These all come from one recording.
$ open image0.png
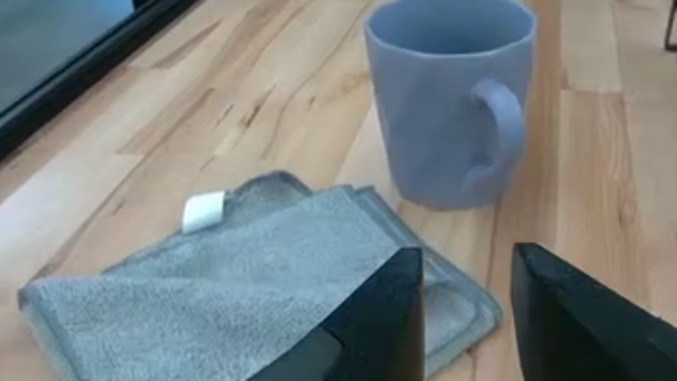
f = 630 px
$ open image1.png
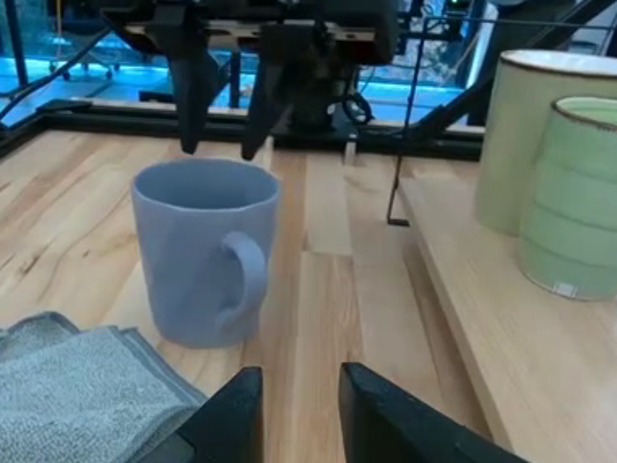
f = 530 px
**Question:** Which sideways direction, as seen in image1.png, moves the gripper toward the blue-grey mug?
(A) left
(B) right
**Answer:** A

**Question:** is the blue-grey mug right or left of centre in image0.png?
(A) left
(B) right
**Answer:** B

